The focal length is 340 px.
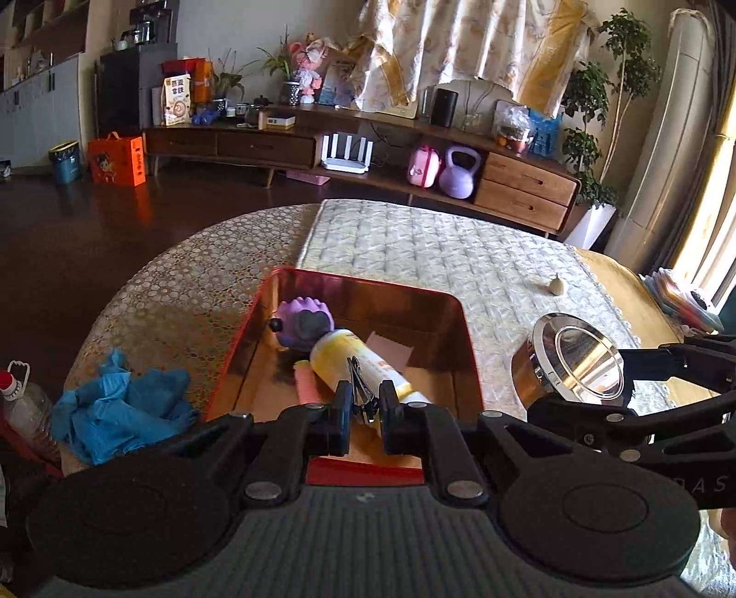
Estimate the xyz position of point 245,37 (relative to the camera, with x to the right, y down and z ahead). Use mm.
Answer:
(-709, -1607, 1503)

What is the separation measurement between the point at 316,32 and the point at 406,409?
206.4 centimetres

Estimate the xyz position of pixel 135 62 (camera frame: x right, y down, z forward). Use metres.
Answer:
(-1.379, -1.469, 1.318)

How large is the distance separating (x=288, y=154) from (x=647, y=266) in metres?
2.089

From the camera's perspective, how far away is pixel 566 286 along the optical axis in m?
0.472

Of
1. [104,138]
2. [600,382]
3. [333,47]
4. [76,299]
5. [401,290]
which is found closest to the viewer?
[600,382]

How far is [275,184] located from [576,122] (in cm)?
175.3

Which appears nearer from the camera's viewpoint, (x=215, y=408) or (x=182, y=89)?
(x=215, y=408)

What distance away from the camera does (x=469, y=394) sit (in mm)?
259

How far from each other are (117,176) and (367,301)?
2217 mm

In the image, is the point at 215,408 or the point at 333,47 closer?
the point at 215,408

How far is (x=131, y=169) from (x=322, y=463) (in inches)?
86.92

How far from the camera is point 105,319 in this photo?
312 millimetres

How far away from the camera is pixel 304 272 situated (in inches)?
12.38

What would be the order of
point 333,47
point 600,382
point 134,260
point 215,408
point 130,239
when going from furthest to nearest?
point 333,47 > point 130,239 > point 134,260 > point 215,408 > point 600,382

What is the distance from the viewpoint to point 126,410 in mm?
192

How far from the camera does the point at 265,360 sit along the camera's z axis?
0.302 metres

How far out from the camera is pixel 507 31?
120.5 cm

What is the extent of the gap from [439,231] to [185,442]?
54.5 cm

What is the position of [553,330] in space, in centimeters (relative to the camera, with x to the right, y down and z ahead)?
(9.9, 1.2, 16.1)

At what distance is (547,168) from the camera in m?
1.444

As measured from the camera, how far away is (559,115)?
1.439 m

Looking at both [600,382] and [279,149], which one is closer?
[600,382]
